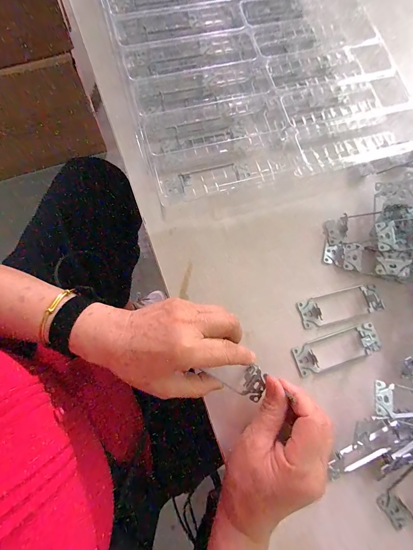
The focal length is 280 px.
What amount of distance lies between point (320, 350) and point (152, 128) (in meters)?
0.337

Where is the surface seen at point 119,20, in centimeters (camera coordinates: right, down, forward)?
(-11.1, -32.6, 34.1)

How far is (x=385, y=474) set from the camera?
1.035ft

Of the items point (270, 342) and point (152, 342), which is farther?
point (270, 342)

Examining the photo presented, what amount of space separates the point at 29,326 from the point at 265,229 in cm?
29.2

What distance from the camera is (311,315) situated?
347mm

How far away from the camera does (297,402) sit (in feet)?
0.862

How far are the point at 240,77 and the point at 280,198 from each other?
0.550 ft

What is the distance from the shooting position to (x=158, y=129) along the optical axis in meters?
0.339

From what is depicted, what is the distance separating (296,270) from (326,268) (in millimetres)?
38

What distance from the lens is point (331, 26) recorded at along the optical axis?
389 mm

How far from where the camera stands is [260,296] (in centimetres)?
35.1

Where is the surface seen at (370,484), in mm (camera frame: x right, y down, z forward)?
(175, 224, 315)

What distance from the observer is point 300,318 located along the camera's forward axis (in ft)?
1.132

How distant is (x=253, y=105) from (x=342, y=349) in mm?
324

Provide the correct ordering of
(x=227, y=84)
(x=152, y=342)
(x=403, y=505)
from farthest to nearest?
(x=227, y=84)
(x=403, y=505)
(x=152, y=342)

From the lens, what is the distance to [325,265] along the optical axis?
0.364 m

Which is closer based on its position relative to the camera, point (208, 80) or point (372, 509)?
point (372, 509)

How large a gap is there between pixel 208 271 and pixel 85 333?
0.159 metres

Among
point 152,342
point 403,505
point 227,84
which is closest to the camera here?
point 152,342

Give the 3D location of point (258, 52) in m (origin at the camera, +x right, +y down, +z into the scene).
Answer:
(0.065, -0.281, 0.348)

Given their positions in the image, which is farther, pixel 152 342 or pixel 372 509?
pixel 372 509

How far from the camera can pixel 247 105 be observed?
1.166 feet
